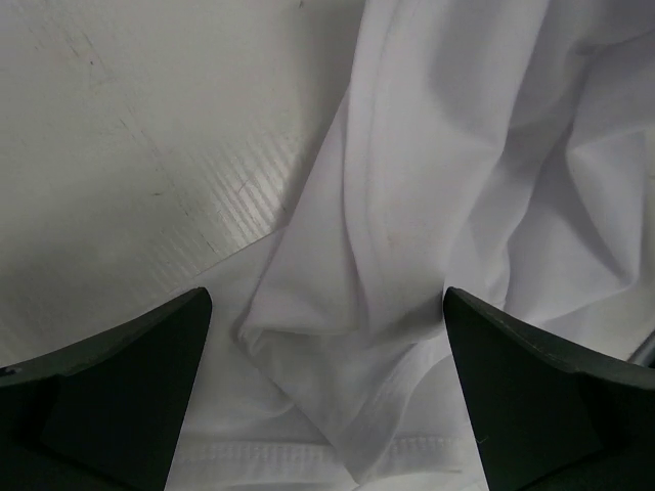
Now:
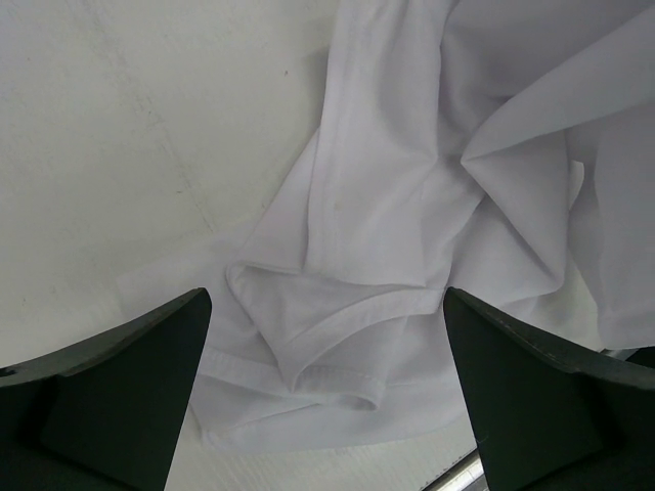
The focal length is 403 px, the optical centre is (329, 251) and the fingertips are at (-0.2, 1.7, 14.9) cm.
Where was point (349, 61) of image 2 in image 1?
[394, 19]
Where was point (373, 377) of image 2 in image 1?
[455, 440]
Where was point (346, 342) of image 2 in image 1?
[413, 396]
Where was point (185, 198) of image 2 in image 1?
[168, 201]
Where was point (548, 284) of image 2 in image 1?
[615, 283]
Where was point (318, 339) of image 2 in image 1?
[385, 405]
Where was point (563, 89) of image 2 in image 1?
out of view
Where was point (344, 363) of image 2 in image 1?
[417, 427]
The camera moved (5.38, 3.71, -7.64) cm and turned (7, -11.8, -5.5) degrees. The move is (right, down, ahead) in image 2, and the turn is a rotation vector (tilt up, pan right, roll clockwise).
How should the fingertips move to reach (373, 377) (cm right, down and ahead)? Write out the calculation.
Same point in image 1: (455, 440)
Lens distortion: small
With the camera's turn undone = (455, 440) rotated by (-7, 11.8, 5.5) degrees = (542, 543)
Shift in x = 542 - 373 = 169 px
Pixels from centre = 542 - 329 = 213 px
Depth = (focal length × move right - pixels from centre × move ahead) / shift = (403 × 5.38 - 213 × (-7.64)) / 169 = (2168.14 - (-1627.32)) / 169 = 3795.46 / 169 = 22.5 cm
Right of the camera = (x - centre x) × depth / focal length = (373 - 329) × 22.5 / 403 = 2.5 cm
Down from the camera = (y - centre y) × depth / focal length = (377 - 251) × 22.5 / 403 = 7.0 cm
Offset = (right, down, depth) - fingertips = (2.5, 7.0, 22.5) - (-0.2, 1.7, 14.9) = (2.7, 5.3, 7.6) cm
Between the fingers? no
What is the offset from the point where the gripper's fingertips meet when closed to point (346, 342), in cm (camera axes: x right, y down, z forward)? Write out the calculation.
Same point in image 1: (413, 396)
Lens distortion: small
With the camera's turn undone = (413, 396) rotated by (-7, 11.8, 5.5) degrees = (493, 479)
Shift in x = 493 - 346 = 147 px
Pixels from centre = 493 - 329 = 164 px
Depth = (focal length × move right - pixels from centre × move ahead) / shift = (403 × 5.38 - 164 × (-7.64)) / 147 = (2168.14 - (-1252.96)) / 147 = 3421.1 / 147 = 23.3 cm
Right of the camera = (x - centre x) × depth / focal length = (346 - 329) × 23.3 / 403 = 1.0 cm
Down from the camera = (y - centre y) × depth / focal length = (342 - 251) × 23.3 / 403 = 5.3 cm
Offset = (right, down, depth) - fingertips = (1.0, 5.3, 23.3) - (-0.2, 1.7, 14.9) = (1.2, 3.6, 8.4) cm
Between the fingers? no
